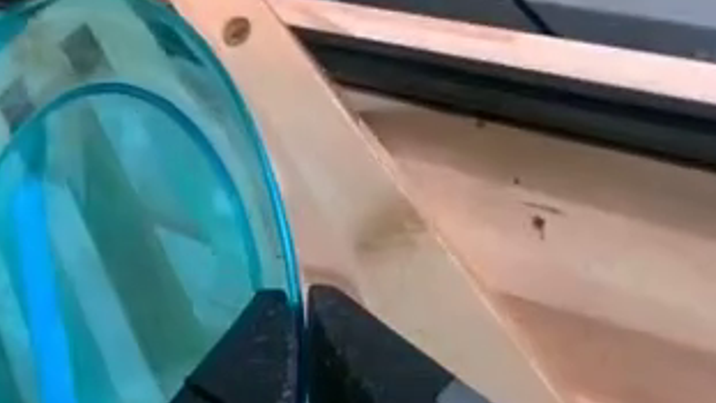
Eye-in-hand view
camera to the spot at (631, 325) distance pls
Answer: It's 30.7 cm away.
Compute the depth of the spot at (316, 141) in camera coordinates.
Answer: The spot at (316, 141) sits about 17.6 cm away.
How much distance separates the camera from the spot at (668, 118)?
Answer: Roughly 31.3 cm.
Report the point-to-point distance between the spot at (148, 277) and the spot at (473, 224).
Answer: Roughly 19.5 cm in a straight line.
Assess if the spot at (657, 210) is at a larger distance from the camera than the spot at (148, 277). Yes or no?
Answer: yes
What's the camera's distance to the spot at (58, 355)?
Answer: Looks like 17.2 cm.
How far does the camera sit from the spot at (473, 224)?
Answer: 33.6 cm or so.
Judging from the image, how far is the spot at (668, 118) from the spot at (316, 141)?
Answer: My estimate is 18.8 cm.
